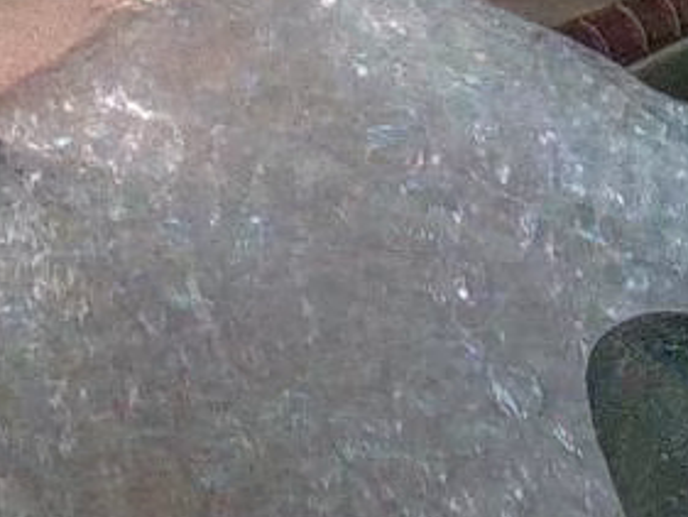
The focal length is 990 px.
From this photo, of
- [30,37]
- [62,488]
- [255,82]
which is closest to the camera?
[62,488]

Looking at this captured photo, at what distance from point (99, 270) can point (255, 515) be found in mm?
61

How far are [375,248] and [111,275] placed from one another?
4.8cm

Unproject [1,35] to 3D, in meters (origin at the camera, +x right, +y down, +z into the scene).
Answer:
(-0.107, -0.070, 0.299)

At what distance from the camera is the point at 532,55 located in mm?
206

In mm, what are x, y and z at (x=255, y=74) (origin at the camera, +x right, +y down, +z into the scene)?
(-19, -39, 208)

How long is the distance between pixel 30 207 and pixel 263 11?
69 millimetres

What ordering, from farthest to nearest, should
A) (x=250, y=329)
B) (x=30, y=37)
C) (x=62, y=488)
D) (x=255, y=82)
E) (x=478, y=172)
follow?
(x=30, y=37)
(x=255, y=82)
(x=478, y=172)
(x=250, y=329)
(x=62, y=488)

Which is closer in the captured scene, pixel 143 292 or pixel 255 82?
pixel 143 292

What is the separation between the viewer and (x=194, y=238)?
17.9 centimetres

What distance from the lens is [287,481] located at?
0.460ft

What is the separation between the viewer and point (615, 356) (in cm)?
10.0

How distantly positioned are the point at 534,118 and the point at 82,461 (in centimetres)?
10.6

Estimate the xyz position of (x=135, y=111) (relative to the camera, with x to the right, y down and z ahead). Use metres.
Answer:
(-0.045, -0.031, 0.208)

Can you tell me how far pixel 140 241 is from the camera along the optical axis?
0.592 feet

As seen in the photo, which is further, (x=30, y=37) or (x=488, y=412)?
(x=30, y=37)

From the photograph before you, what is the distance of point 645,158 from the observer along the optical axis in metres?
0.18

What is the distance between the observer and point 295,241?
17.6cm

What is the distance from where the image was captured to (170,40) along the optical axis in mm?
217

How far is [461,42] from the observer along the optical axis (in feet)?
0.69

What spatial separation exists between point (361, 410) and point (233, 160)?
66mm

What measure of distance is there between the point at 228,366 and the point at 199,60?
0.278 ft

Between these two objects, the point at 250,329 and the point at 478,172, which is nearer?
the point at 250,329
